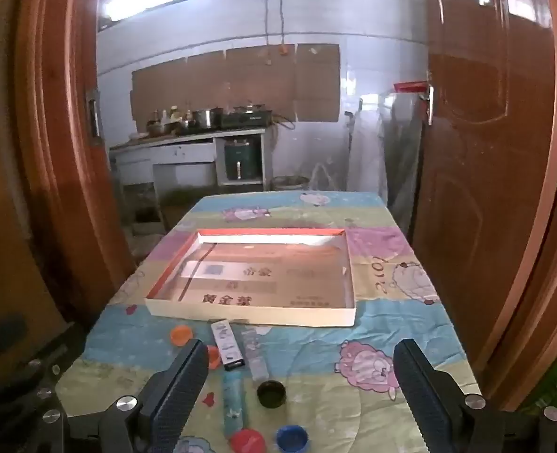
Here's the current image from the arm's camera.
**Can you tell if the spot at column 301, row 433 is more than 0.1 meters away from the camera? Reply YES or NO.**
YES

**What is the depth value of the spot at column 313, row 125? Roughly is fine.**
around 2.22 meters

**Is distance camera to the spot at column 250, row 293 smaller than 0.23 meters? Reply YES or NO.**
NO

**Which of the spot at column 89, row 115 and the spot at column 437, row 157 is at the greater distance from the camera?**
the spot at column 437, row 157

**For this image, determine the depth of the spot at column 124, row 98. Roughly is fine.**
around 2.25 meters

